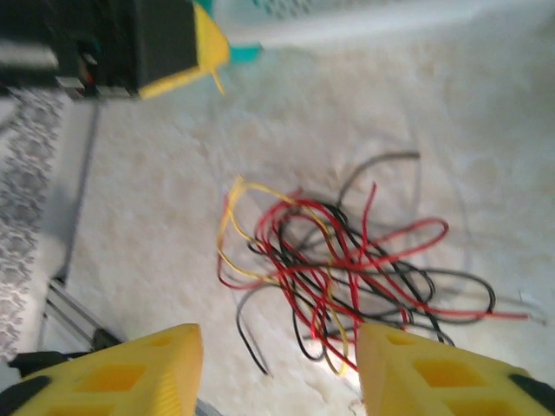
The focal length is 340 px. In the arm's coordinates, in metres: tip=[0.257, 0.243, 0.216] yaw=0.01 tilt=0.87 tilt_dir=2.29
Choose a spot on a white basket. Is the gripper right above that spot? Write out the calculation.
White basket: pixel (270, 23)
Spot straight below the gripper: (445, 294)
Error right in the picture ≈ -0.077 m
Error up in the picture ≈ 0.194 m
Picture right, in the arm's axes = (cos(yaw), sin(yaw)) = (cos(0.01), sin(0.01)) = (1.000, 0.010)
Picture up, in the arm's axes = (-sin(yaw), cos(yaw)) = (-0.010, 1.000)
Move = error right · picture right + error up · picture up = -0.077 · (1.000, 0.010) + 0.194 · (-0.010, 1.000) = (-0.079, 0.193) m
Goal = tip + move = (0.257, 0.243) + (-0.079, 0.193) = (0.178, 0.436) m
Distance to move = √((-0.079)² + 0.193²) = 0.209 m
Lined up (within 0.02 m)? 0.209 ≥ 0.02, so no
